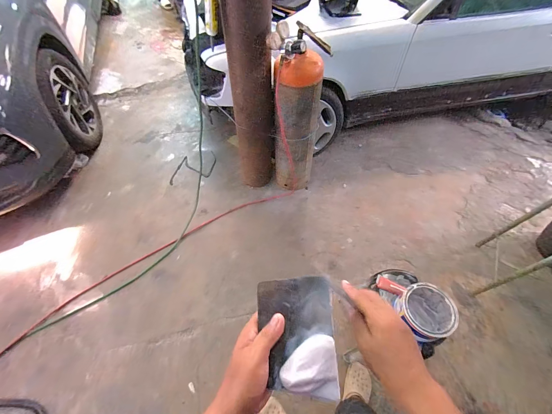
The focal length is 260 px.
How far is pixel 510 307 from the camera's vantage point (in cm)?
137.7

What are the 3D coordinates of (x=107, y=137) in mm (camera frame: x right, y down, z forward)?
(-1473, -605, 2285)

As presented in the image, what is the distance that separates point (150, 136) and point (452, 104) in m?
2.496

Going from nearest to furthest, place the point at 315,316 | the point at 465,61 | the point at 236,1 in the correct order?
the point at 315,316 → the point at 236,1 → the point at 465,61

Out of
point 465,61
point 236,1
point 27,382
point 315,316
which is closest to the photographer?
point 315,316

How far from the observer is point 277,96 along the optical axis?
4.308 ft

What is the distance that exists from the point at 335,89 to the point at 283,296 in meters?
1.683

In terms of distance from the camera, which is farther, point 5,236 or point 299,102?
point 5,236

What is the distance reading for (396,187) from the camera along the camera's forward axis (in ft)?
6.170

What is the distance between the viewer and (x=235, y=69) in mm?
1274

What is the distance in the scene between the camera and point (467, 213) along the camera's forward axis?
5.953 ft

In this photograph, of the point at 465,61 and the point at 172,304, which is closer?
the point at 172,304

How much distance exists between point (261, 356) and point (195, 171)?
1.874 meters

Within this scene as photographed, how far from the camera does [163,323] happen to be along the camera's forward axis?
143.6 cm

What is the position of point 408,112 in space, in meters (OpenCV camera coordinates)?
(1.017, -0.725, 2.005)

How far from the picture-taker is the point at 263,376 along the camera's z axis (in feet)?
1.026

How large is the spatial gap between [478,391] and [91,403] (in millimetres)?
1838

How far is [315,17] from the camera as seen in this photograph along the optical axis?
1.674 metres

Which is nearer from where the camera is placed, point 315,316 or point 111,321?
point 315,316

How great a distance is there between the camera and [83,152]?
2.056 metres

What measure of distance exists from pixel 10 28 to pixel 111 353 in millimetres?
1918

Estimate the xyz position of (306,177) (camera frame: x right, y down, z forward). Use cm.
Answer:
(21.7, -21.2, 186.7)

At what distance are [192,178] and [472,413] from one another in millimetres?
2091
